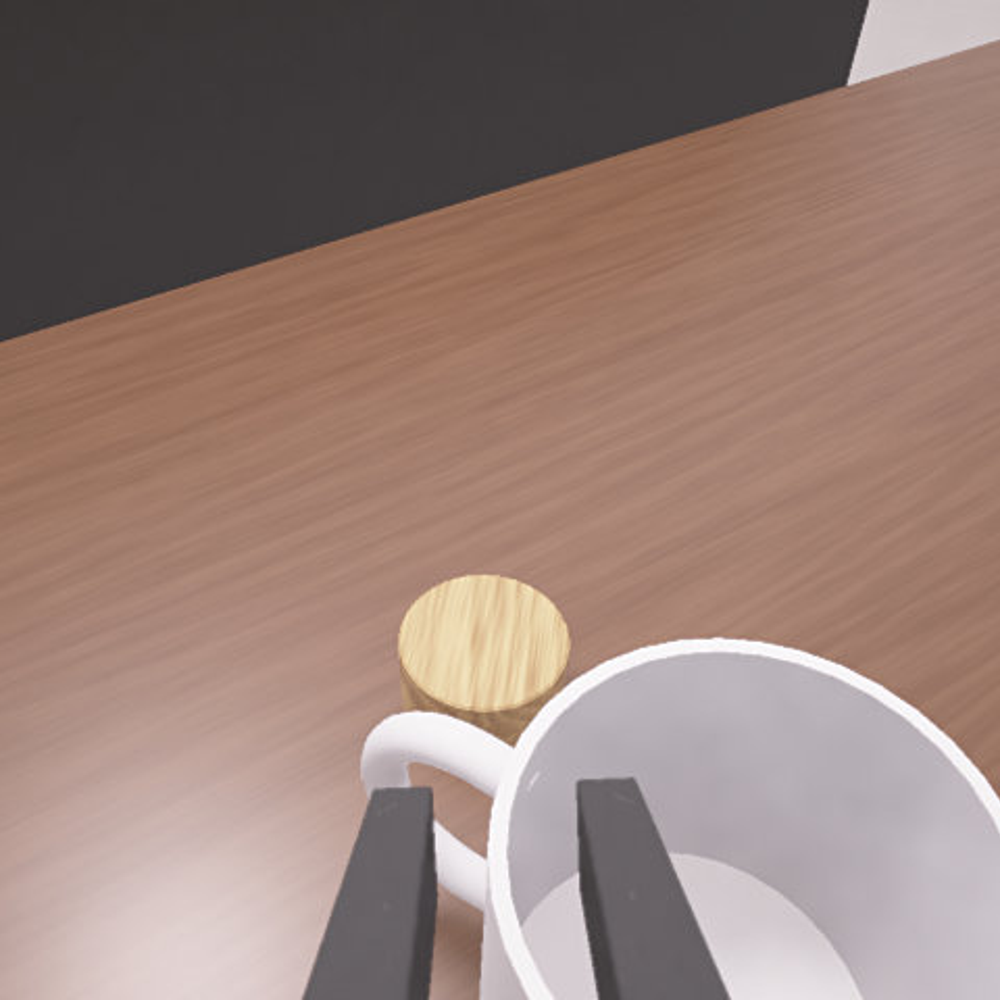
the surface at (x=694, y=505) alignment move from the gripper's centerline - Right by 6.8 centimetres / up by 0.9 centimetres.
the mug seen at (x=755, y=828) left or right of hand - Right.
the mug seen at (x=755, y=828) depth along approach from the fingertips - 9.8 centimetres.
